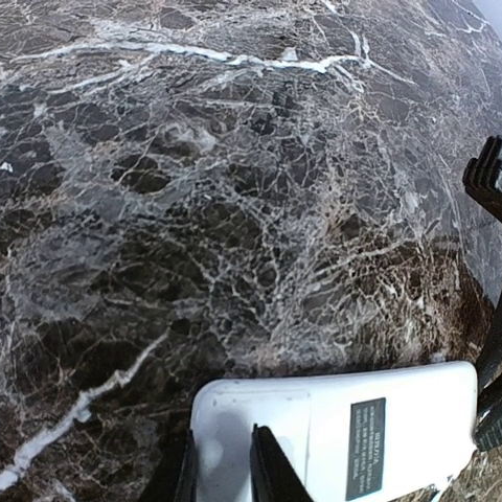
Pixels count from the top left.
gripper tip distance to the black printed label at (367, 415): 5.2 cm
